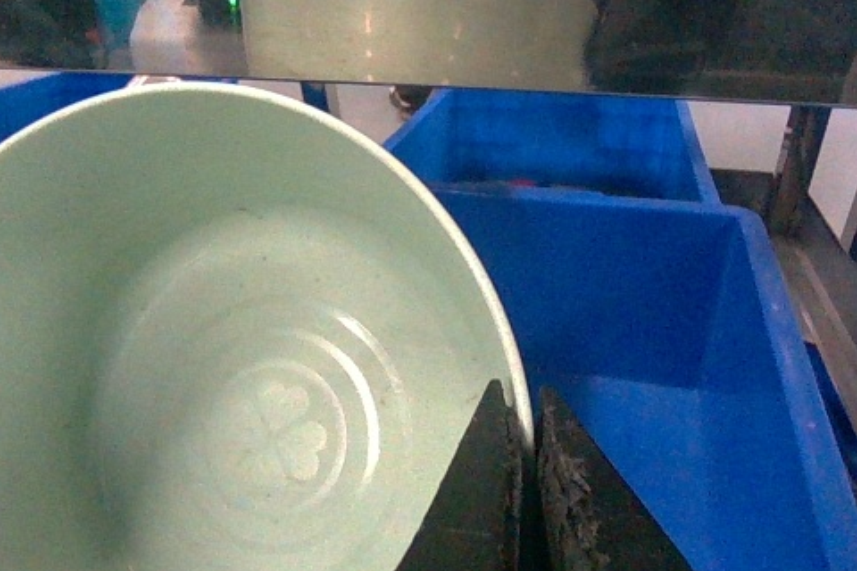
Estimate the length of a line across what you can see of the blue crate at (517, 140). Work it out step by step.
Real span: about 32.1 cm
Edges: (398, 133), (700, 151)
Span in the image = sqrt((700 - 398)^2 + (151 - 133)^2) = 303 px
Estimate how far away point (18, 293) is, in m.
0.134
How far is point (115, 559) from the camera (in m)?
0.143
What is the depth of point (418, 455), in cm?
13.3
